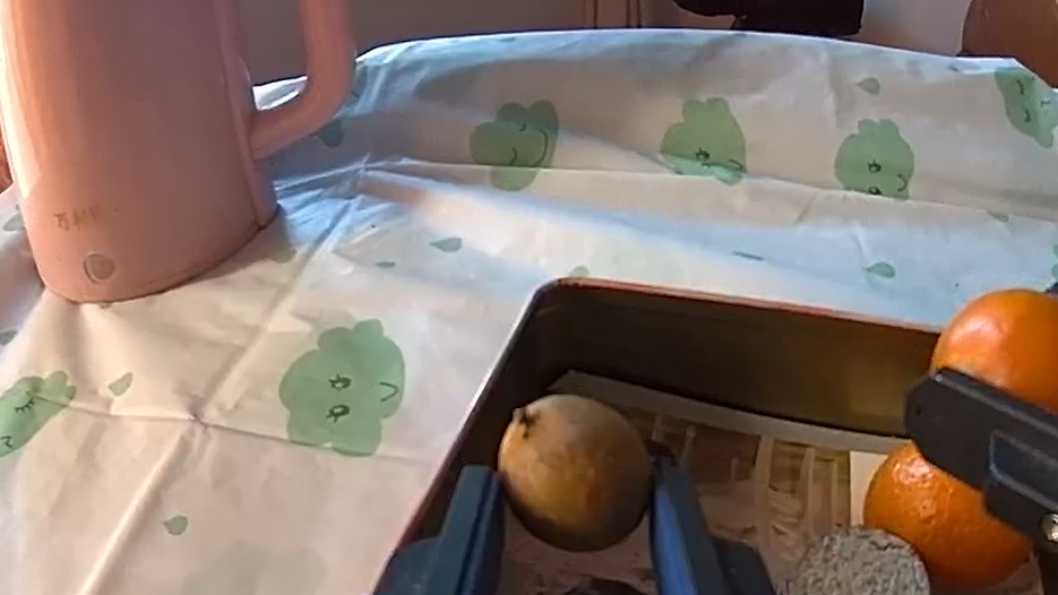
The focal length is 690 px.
From the camera's view, to reach the pink kettle, which way must the small brown round fruit located at (571,460) travel horizontally?
Options: right | left
Answer: left
depth relative to the camera, the pink kettle vs the small brown round fruit located at (571,460): farther or closer?
Options: farther | closer
Answer: farther
width of the small brown round fruit located at (571,460) more than 5 cm?
Options: No | Yes
Answer: No
To land on the pink kettle, should the small brown round fruit located at (571,460) move up or down on screen?
Options: down | up
Answer: up
